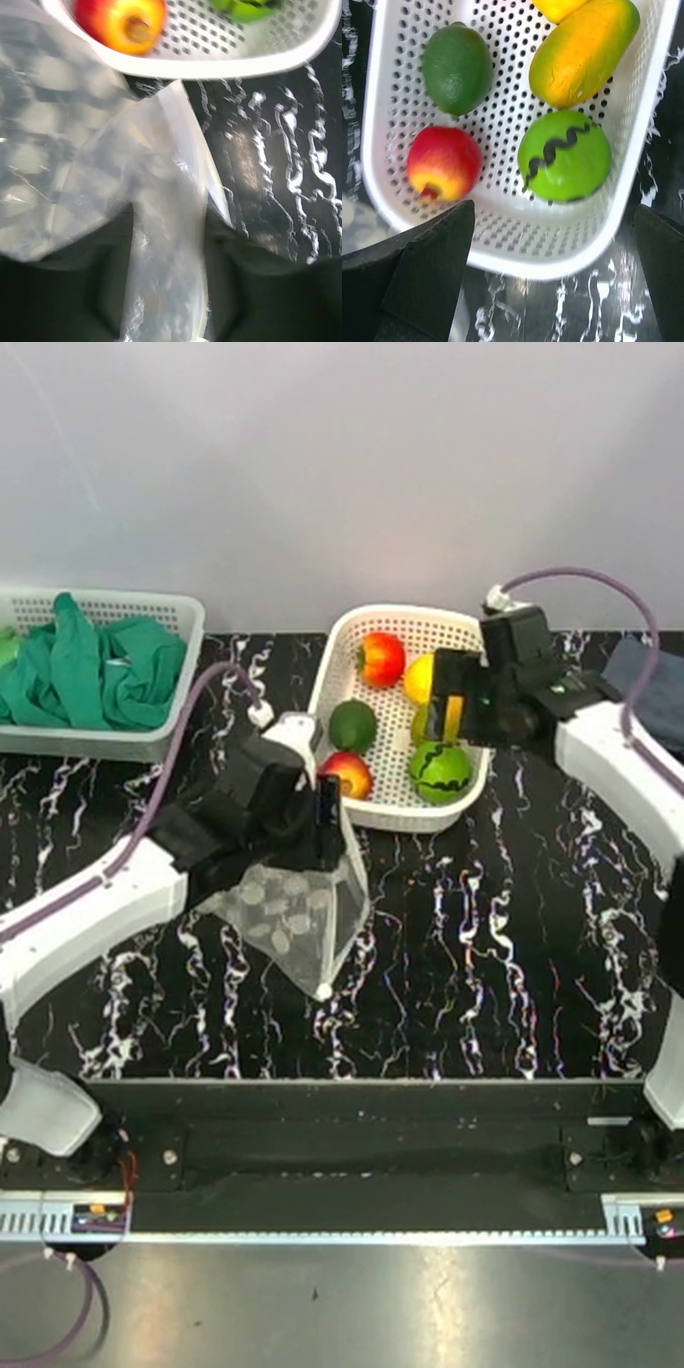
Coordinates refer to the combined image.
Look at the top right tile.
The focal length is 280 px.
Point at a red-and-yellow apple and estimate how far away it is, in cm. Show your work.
Location: (443, 163)
Edges: (438, 200), (450, 127)
Apparent size = √((450 − 438)² + (200 − 127)²) = 74 px
Actual size ≈ 7.0 cm
Distance = focal length × actual size / apparent size = 280 × 7.0 / 74 = 26.5 cm
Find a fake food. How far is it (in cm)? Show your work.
Location: (564, 154)
Edges: (518, 165), (610, 147)
Apparent size = √((610 − 518)² + (165 − 147)²) = 94 px
Actual size ≈ 7.8 cm
Distance = focal length × actual size / apparent size = 280 × 7.8 / 94 = 23.2 cm
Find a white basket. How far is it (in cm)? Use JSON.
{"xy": [538, 250], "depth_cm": 24.6}
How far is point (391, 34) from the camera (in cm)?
24.7
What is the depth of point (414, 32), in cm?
26.9
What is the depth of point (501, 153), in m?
0.312
